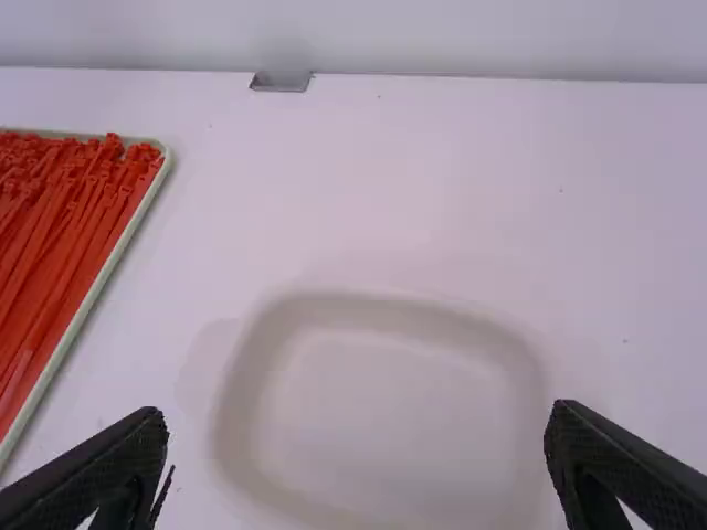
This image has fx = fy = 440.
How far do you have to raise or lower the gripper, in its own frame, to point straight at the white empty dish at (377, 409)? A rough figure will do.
Move the gripper 5 inches down.
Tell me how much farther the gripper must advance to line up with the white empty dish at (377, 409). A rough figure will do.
Estimated 5 inches.
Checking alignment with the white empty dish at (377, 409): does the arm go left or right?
For the white empty dish at (377, 409), it's right.
